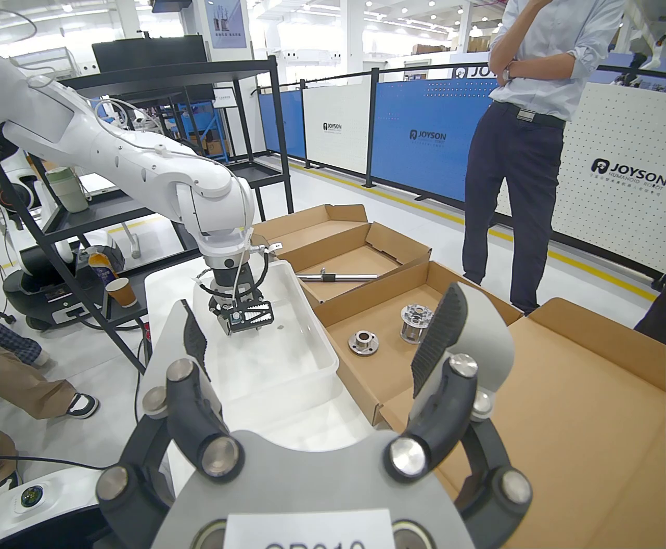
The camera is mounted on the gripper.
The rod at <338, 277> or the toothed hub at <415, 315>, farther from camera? rod
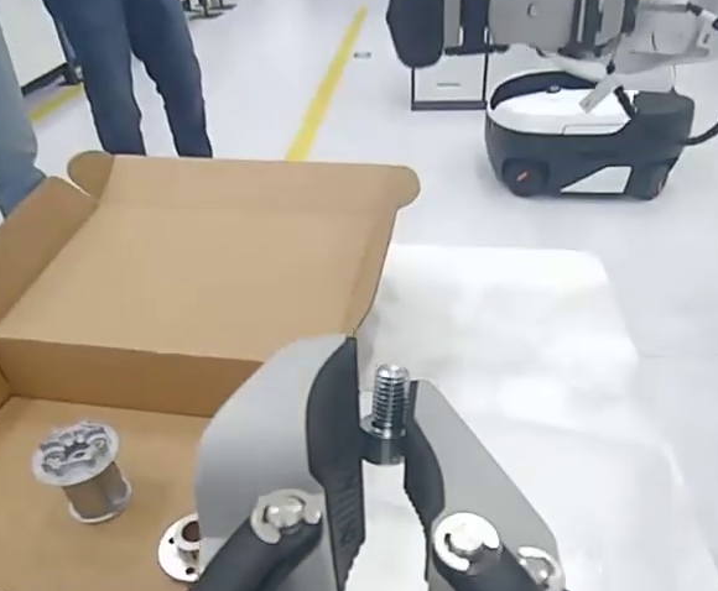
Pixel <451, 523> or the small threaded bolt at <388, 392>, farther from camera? small threaded bolt at <388, 392>
